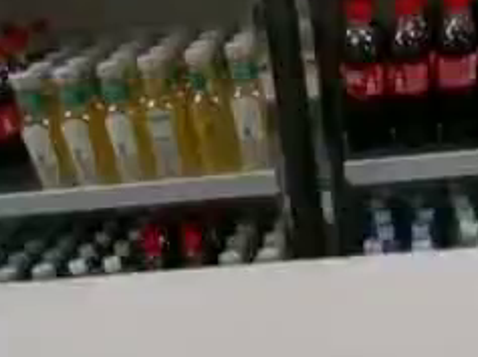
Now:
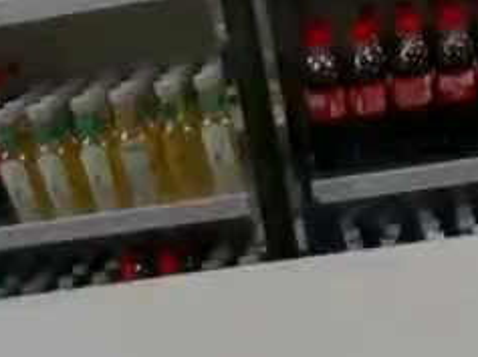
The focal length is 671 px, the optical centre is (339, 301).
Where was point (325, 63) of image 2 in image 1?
[364, 37]
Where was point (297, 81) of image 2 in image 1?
[333, 54]
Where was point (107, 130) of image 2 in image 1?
[135, 97]
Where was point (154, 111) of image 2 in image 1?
[182, 80]
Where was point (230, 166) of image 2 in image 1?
[260, 141]
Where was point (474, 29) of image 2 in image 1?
out of view
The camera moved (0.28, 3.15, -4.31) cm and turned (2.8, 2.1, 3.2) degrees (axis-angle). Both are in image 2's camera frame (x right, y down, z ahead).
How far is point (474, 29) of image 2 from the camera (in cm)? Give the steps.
In image 1: out of view, so can't triangulate
Depth by eye ≈ 105.2 cm
